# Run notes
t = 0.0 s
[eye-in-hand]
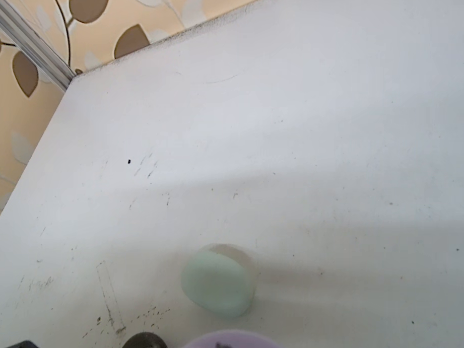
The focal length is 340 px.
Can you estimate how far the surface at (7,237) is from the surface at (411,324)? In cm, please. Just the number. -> 51.5
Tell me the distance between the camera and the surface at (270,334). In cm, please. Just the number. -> 25.1
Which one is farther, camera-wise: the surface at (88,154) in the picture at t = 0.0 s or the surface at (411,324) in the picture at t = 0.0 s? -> surface at (88,154) in the picture at t = 0.0 s
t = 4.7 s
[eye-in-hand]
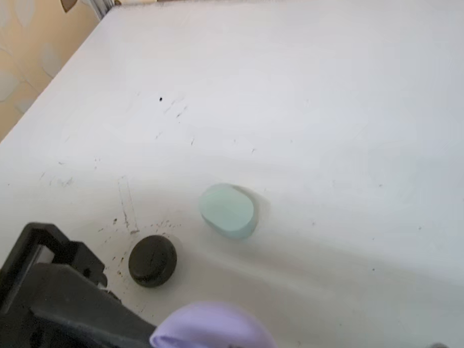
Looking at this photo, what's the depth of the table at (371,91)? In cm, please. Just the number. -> 40.5
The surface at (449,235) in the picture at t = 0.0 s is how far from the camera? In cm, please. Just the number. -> 24.0
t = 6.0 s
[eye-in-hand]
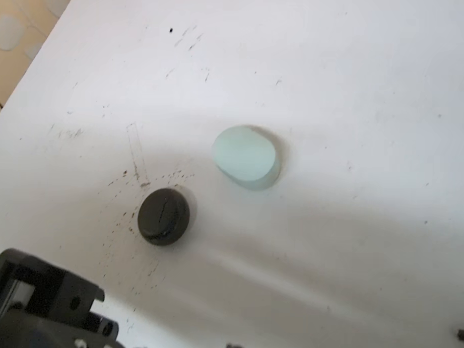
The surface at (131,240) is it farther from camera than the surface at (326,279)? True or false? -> True
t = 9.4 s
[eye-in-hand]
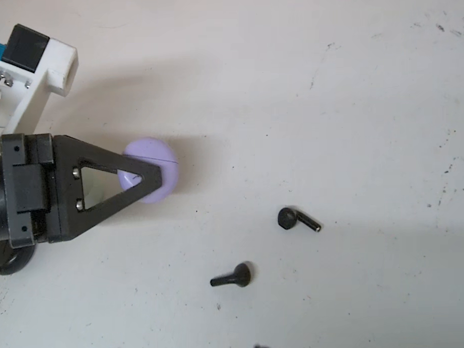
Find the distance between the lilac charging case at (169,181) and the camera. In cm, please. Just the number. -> 27.9
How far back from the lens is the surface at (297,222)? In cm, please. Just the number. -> 28.4
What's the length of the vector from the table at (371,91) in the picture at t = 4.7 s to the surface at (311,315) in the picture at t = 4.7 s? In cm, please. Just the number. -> 24.6
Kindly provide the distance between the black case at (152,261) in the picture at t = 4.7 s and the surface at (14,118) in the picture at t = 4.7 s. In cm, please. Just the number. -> 49.8
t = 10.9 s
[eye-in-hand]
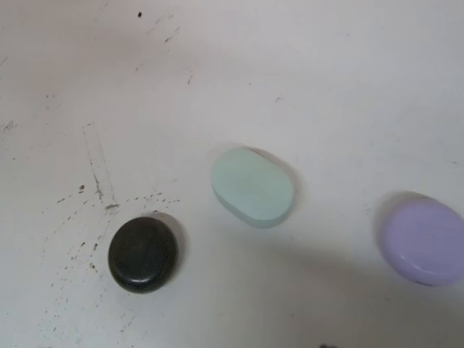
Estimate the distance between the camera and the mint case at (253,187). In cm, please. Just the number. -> 23.3
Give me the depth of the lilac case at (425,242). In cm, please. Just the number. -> 22.0
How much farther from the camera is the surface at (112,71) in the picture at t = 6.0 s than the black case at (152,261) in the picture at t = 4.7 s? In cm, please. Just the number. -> 11.8
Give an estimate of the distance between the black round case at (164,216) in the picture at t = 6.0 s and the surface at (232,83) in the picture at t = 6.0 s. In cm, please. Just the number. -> 14.9
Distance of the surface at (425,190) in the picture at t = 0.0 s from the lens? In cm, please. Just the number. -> 26.2
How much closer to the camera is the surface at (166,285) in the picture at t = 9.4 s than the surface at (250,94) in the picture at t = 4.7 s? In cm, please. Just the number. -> 17.2
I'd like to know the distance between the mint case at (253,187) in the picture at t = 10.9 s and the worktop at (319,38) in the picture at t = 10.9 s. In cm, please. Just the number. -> 16.3
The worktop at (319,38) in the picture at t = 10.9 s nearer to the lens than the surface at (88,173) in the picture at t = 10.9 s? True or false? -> False
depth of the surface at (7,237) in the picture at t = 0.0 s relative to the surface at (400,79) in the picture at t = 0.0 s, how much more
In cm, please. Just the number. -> 15.0
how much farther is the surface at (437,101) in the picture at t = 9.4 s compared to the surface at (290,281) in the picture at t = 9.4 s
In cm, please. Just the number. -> 4.9
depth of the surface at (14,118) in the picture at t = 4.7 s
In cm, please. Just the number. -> 61.8
